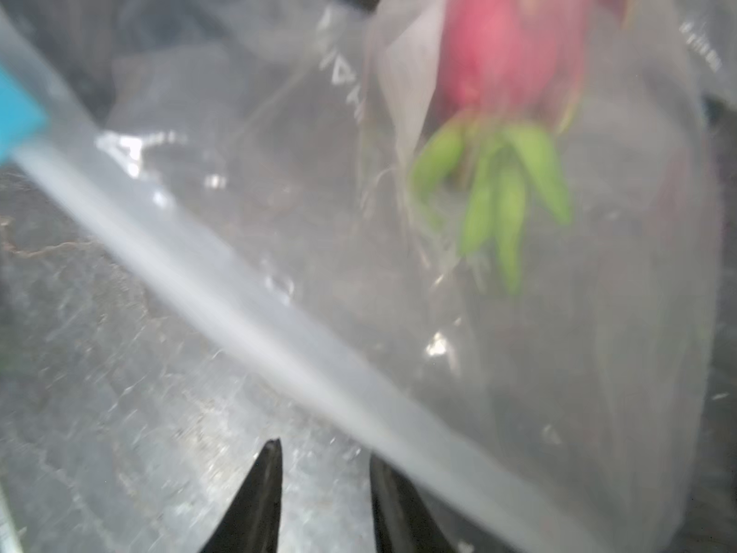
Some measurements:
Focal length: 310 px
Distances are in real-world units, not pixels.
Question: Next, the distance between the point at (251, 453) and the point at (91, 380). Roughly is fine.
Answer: around 12cm

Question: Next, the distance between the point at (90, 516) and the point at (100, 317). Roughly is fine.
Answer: around 12cm

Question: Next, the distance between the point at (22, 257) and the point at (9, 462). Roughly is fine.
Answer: around 14cm

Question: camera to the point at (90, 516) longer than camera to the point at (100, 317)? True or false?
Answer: false

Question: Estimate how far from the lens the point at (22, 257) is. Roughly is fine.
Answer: around 21cm

